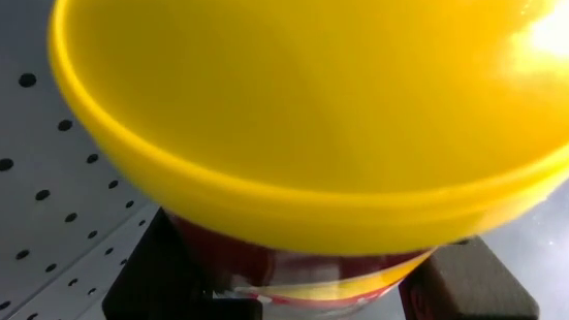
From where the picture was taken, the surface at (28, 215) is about 0.17m away.
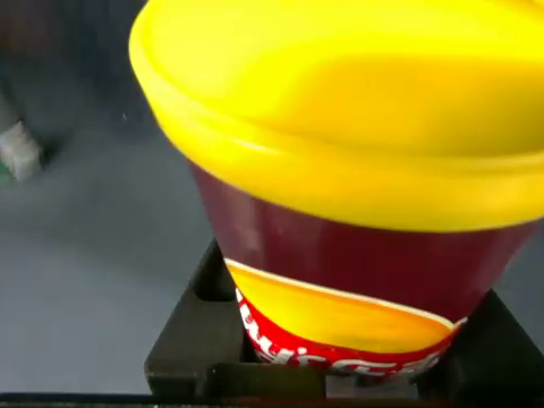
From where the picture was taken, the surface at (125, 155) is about 0.41m away.
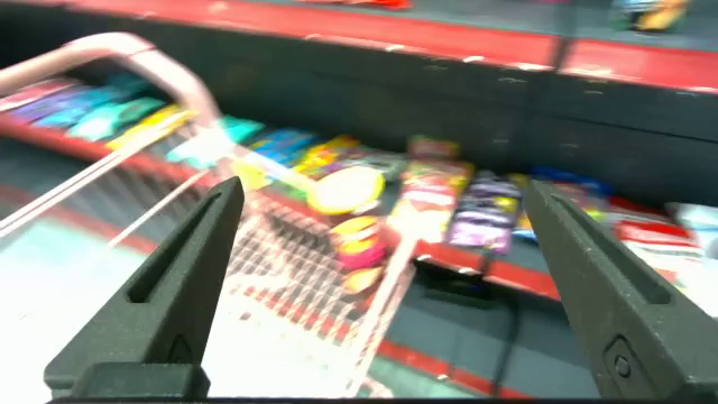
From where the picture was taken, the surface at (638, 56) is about 0.42m away.
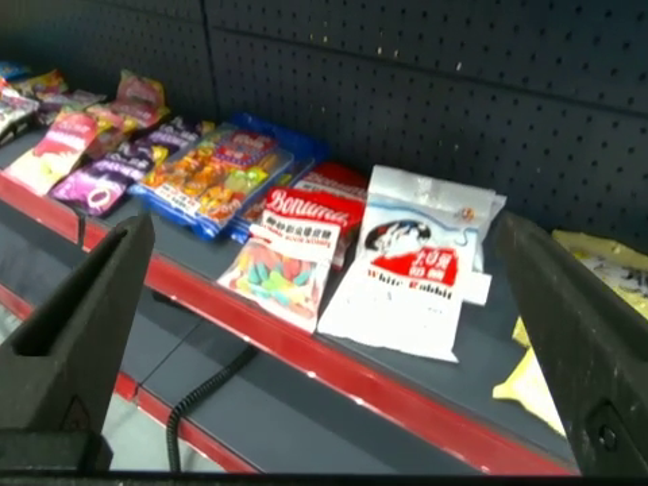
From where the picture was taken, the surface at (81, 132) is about 0.68m away.
